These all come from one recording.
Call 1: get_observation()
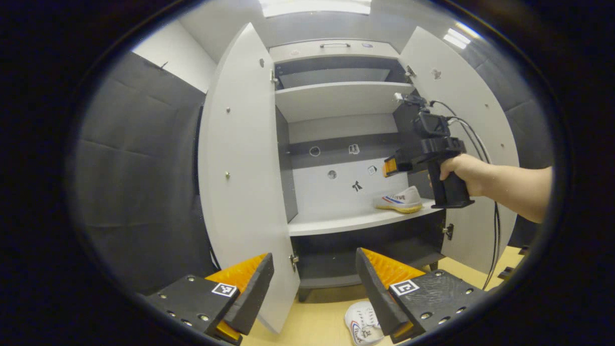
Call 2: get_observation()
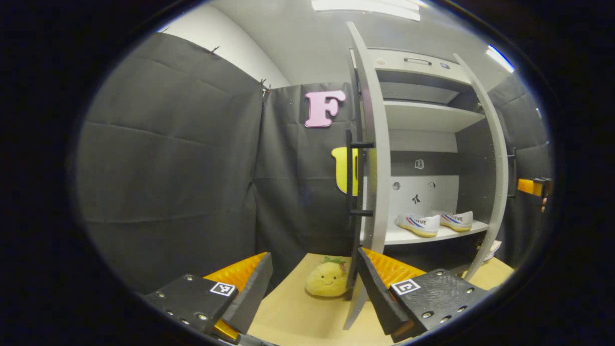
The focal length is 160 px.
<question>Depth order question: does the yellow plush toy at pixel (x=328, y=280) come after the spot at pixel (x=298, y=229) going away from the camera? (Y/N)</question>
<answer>N</answer>
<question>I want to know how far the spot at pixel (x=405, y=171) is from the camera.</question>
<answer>64.3 cm</answer>
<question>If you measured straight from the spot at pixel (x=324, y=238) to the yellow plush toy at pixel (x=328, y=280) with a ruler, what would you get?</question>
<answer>45.3 cm</answer>
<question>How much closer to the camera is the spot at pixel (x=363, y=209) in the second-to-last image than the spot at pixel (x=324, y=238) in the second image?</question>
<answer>47.1 cm</answer>
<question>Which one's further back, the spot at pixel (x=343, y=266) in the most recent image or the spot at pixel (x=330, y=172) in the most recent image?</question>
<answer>the spot at pixel (x=330, y=172) in the most recent image</answer>
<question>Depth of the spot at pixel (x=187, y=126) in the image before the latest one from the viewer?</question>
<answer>80.5 cm</answer>
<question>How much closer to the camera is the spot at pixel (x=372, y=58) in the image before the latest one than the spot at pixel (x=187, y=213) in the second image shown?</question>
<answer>15.9 cm</answer>
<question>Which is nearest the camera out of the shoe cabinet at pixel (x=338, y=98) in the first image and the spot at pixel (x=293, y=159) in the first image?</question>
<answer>the shoe cabinet at pixel (x=338, y=98) in the first image</answer>
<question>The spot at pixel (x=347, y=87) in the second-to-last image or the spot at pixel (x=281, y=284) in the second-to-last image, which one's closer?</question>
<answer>the spot at pixel (x=281, y=284) in the second-to-last image</answer>
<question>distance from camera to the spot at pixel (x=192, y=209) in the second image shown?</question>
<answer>61.6 cm</answer>
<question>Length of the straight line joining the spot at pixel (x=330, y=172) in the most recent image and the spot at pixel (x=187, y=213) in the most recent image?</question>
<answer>87.2 cm</answer>
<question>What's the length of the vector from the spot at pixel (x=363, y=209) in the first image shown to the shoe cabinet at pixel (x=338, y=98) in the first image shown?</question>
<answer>46.0 cm</answer>
